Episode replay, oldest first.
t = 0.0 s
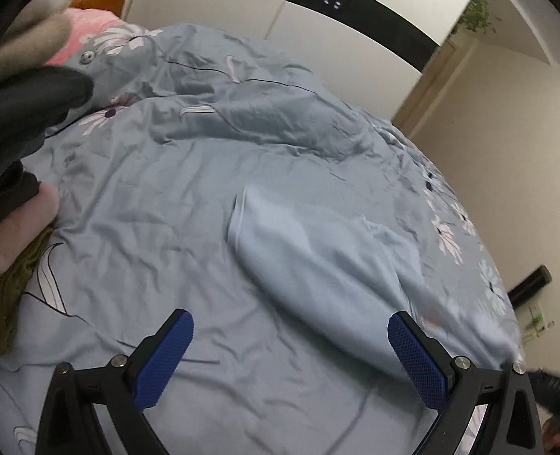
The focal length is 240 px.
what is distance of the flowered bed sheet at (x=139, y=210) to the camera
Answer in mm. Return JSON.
{"result_mm": 275}
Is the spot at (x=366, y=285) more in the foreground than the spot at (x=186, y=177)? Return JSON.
{"result": true}
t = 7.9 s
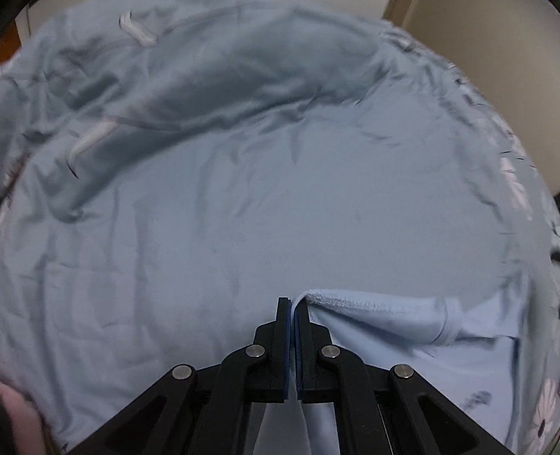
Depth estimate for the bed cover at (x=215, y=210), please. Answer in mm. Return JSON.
{"result_mm": 204}
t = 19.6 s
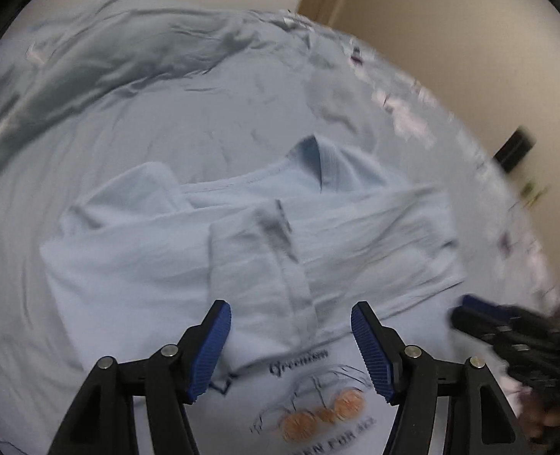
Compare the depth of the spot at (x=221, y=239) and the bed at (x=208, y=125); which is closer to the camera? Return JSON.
{"result": "spot at (x=221, y=239)"}
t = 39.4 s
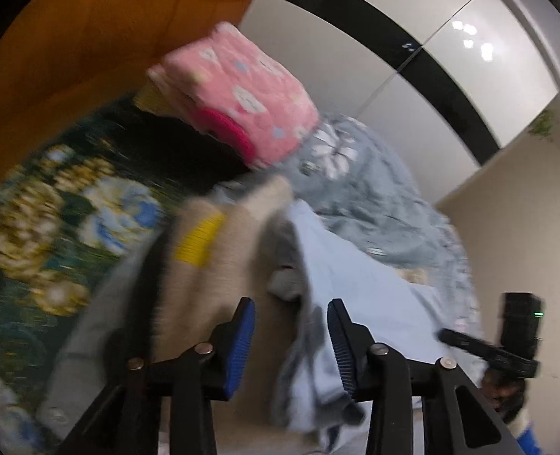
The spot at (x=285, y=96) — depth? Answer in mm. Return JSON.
{"result_mm": 505}
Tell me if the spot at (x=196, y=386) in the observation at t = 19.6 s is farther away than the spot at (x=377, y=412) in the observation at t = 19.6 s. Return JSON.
{"result": false}
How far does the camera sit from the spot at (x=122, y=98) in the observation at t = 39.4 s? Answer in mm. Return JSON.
{"result_mm": 567}
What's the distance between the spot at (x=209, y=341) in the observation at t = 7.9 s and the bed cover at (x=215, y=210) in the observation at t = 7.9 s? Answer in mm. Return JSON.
{"result_mm": 111}
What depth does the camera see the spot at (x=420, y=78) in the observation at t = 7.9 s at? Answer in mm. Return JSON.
{"result_mm": 392}
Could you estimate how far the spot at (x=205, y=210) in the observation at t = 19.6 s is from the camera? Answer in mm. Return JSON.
{"result_mm": 168}
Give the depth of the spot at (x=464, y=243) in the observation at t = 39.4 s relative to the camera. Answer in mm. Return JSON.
{"result_mm": 2234}
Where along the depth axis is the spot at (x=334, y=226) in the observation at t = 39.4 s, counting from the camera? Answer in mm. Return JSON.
{"result_mm": 633}
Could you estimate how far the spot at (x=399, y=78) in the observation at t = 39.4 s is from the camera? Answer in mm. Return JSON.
{"result_mm": 1185}
